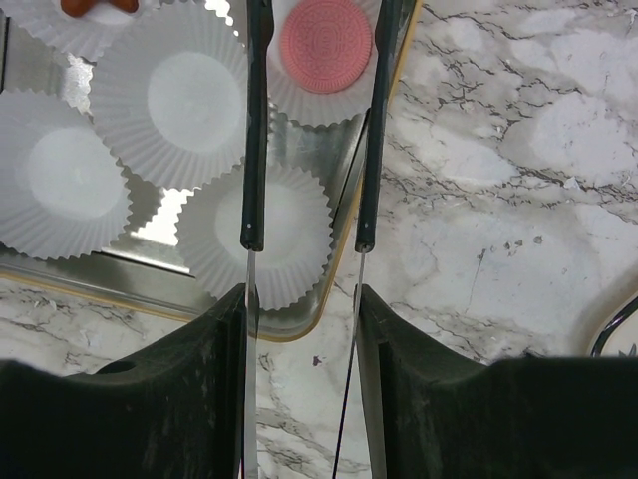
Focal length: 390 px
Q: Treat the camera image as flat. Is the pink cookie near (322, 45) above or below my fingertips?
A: Above.
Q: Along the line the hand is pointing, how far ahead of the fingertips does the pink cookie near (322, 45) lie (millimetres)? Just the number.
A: 114
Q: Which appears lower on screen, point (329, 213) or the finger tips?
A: The finger tips.
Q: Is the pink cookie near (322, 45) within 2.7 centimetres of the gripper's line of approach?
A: No.
